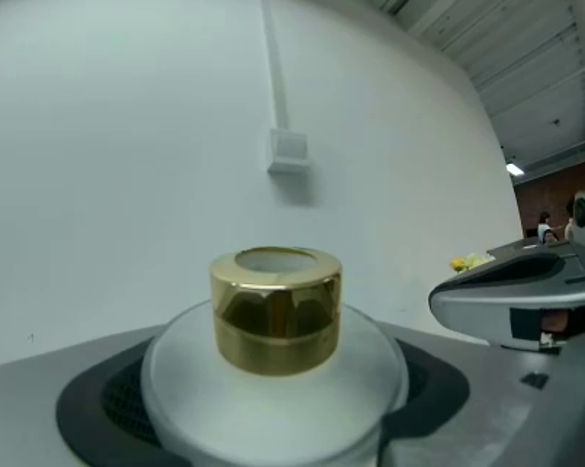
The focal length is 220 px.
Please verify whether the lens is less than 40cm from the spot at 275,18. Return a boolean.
False
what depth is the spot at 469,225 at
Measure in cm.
82.1cm.
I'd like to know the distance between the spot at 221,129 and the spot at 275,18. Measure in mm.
547mm.
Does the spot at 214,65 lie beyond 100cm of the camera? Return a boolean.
False
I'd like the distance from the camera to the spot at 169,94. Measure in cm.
38.8cm.
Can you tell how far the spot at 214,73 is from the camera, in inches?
17.3in.
